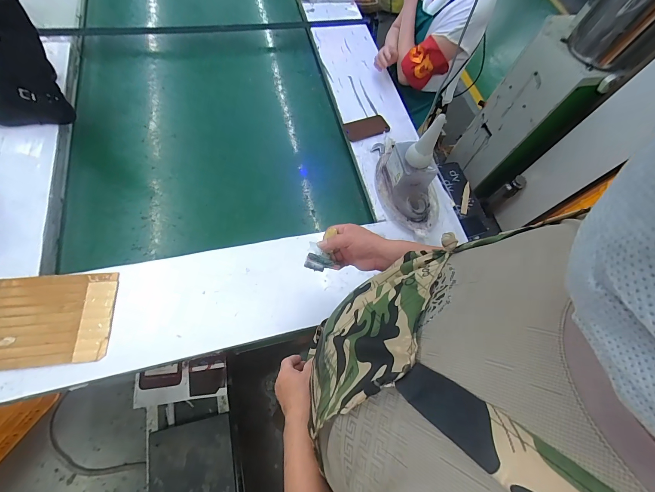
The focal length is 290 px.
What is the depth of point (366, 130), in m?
0.97
